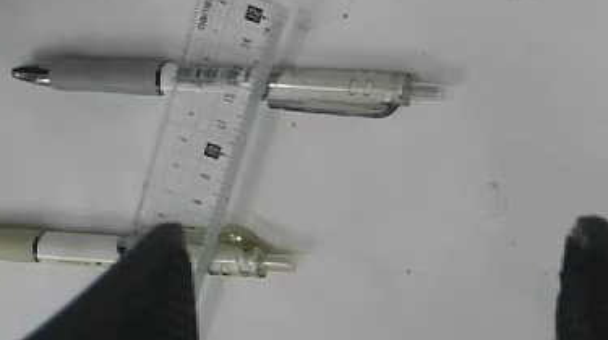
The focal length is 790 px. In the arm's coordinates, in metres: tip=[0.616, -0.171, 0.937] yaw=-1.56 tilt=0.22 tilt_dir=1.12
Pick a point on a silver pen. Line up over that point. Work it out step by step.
Silver pen: at (328, 91)
Where the gripper would land: (449, 11)
Offset right in the picture ≈ -0.038 m
Offset up in the picture ≈ -0.027 m
Picture right, in the arm's axes = (cos(yaw), sin(yaw)) = (cos(-1.56), sin(-1.56)) = (0.011, -1.000)
Picture up, in the arm's axes = (-sin(yaw), cos(yaw)) = (1.000, 0.011)
Move = offset right * picture right + offset up * picture up = -0.038 * (0.011, -1.000) + (-0.027) * (1.000, 0.011) = (-0.027, 0.038) m
Goal = tip + move = (0.616, -0.171) + (-0.027, 0.038) = (0.589, -0.133) m
Distance to move = sqrt((-0.027)^2 + 0.038^2) = 0.047 m
Lined up before moving (within 0.02 m)? 0.047 >= 0.02, so no
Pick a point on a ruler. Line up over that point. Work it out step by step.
Ruler: at (237, 26)
Where the gripper would land: (449, 11)
Offset right in the picture ≈ -0.071 m
Offset up in the picture ≈ -0.008 m
Picture right, in the arm's axes = (cos(yaw), sin(yaw)) = (cos(-1.56), sin(-1.56)) = (0.011, -1.000)
Picture up, in the arm's axes = (-sin(yaw), cos(yaw)) = (1.000, 0.011)
Move = offset right * picture right + offset up * picture up = -0.071 * (0.011, -1.000) + (-0.008) * (1.000, 0.011) = (-0.009, 0.071) m
Goal = tip + move = (0.616, -0.171) + (-0.009, 0.071) = (0.607, -0.100) m
Distance to move = sqrt((-0.009)^2 + 0.071^2) = 0.072 m
Lined up before moving (within 0.02 m)? 0.072 >= 0.02, so no
